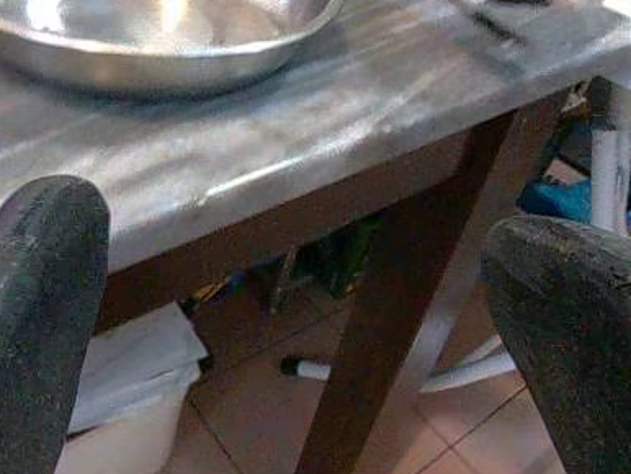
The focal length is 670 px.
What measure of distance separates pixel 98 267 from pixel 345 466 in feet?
2.075

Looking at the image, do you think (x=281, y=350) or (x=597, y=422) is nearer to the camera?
(x=597, y=422)

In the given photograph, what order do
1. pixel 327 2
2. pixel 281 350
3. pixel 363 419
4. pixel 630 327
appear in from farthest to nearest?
pixel 281 350 > pixel 363 419 > pixel 327 2 > pixel 630 327

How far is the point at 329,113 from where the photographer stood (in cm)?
24.2

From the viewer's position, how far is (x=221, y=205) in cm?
20.0

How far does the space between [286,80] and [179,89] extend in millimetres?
48

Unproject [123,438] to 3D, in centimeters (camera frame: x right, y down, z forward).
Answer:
(-21.2, 22.1, 73.5)

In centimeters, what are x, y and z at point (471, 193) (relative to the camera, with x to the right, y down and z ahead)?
(9.6, -2.8, 42.1)

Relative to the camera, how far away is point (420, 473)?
0.958m

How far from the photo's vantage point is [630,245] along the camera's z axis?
86 millimetres

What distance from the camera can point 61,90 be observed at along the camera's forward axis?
0.219m

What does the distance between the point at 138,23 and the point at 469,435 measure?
0.895 metres

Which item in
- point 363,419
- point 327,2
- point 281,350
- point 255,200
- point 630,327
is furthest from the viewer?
point 281,350

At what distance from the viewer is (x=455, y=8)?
32.5 centimetres

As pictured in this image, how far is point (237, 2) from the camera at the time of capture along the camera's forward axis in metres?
0.283

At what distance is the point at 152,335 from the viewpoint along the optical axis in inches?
27.76

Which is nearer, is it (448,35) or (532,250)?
(532,250)

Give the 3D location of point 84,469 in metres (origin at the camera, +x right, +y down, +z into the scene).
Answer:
(-0.252, 0.253, 0.725)

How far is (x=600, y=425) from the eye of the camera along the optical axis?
0.079 meters

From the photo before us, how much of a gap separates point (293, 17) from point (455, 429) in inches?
33.87

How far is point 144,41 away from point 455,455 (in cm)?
87.0

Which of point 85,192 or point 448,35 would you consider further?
point 448,35

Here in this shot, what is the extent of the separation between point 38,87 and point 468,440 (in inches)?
36.22
